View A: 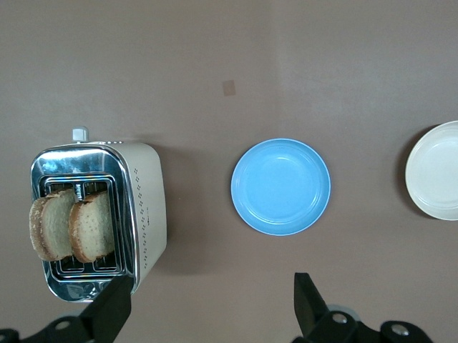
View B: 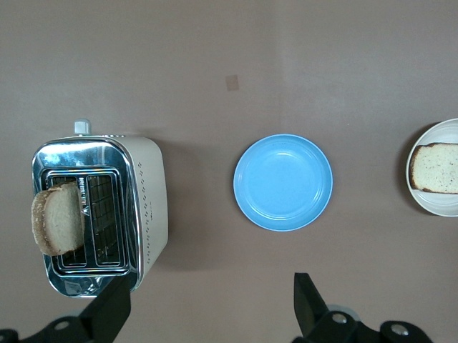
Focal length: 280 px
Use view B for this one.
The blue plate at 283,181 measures 20.2cm across.
